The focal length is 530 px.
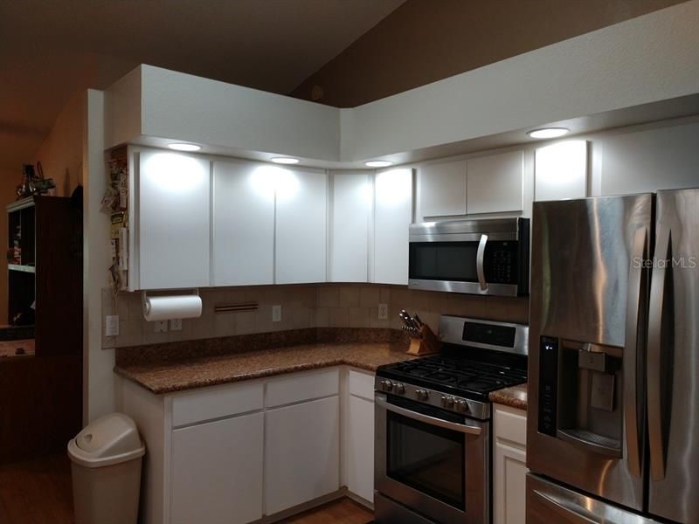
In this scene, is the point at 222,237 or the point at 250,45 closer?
the point at 222,237

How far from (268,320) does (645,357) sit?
2491mm

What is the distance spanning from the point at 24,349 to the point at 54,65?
2122mm

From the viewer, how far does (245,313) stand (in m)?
3.56

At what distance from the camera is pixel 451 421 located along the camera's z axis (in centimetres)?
251

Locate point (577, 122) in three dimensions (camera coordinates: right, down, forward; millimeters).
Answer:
(987, -604, 2291)

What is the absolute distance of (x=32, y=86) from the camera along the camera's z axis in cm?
423

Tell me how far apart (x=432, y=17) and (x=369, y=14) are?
481 mm

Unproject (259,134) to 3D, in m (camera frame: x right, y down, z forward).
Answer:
(-0.50, -0.72, 2.97)

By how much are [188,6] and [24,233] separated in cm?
275

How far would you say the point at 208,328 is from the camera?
3.39 meters

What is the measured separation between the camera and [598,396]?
1.85 meters

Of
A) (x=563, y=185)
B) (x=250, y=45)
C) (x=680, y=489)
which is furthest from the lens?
(x=250, y=45)

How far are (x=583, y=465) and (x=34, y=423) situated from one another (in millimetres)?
3737

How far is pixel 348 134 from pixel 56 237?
2324 mm

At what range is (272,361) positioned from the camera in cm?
315

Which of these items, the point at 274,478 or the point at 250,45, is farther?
the point at 250,45

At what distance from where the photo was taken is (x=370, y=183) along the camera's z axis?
137 inches

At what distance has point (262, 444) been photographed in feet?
9.41

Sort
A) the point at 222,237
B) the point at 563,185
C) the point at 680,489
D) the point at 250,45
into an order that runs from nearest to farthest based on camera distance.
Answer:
the point at 680,489 → the point at 563,185 → the point at 222,237 → the point at 250,45

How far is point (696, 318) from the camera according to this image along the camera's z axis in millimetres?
1591

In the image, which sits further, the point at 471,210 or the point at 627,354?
the point at 471,210

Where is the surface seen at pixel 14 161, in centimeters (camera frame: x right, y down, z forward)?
(-394, -119, 621)
